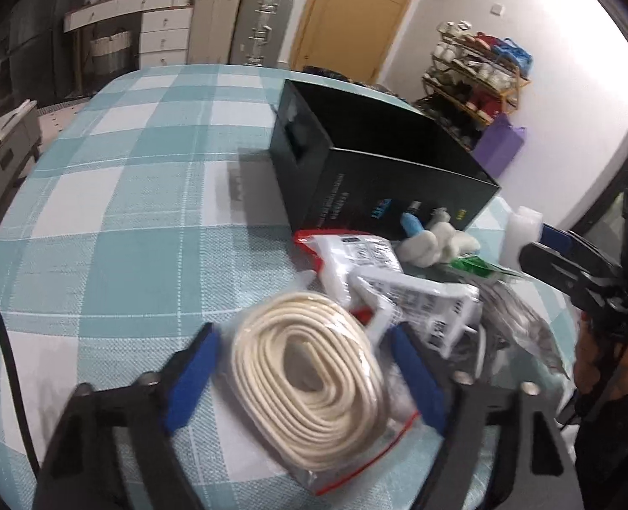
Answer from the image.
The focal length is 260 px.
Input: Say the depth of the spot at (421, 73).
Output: 65.9 inches
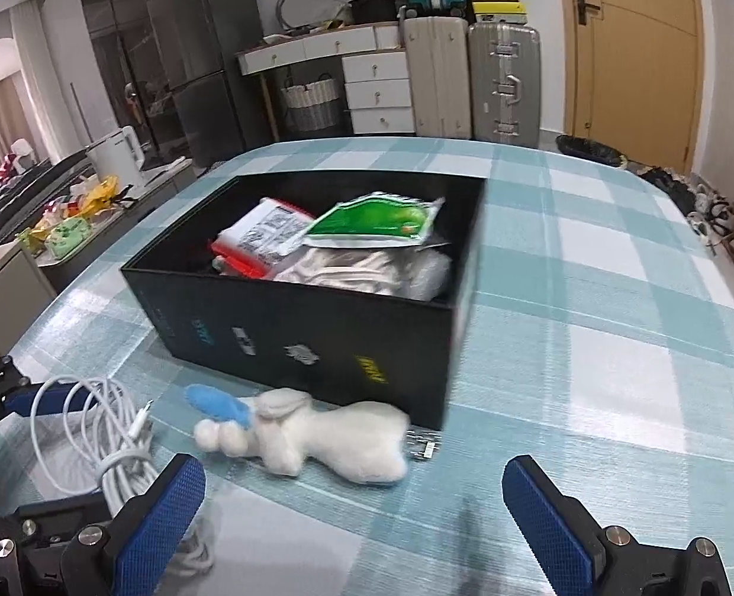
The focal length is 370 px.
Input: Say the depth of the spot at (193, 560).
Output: 4.4 inches
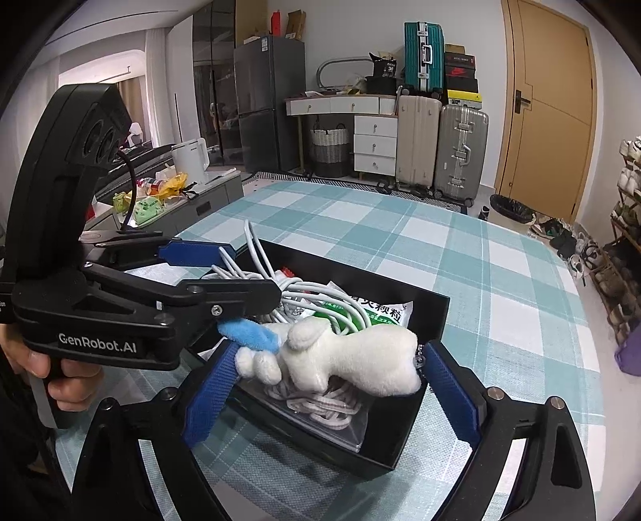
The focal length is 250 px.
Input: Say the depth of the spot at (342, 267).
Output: 7.2 inches
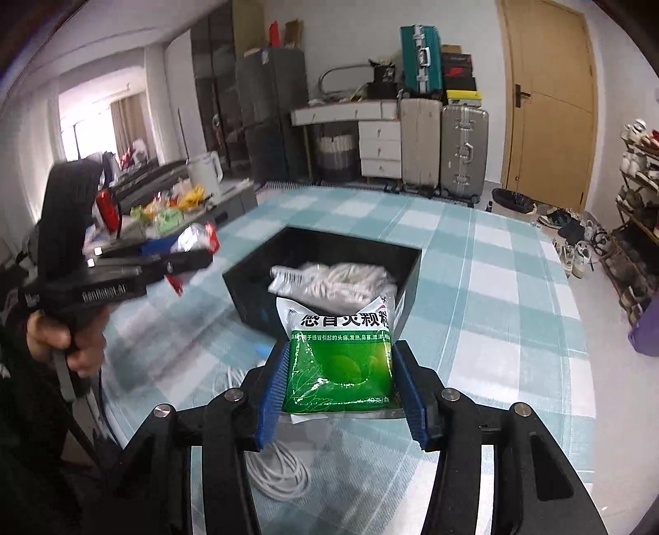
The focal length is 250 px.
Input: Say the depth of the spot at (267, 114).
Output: 73.5 inches
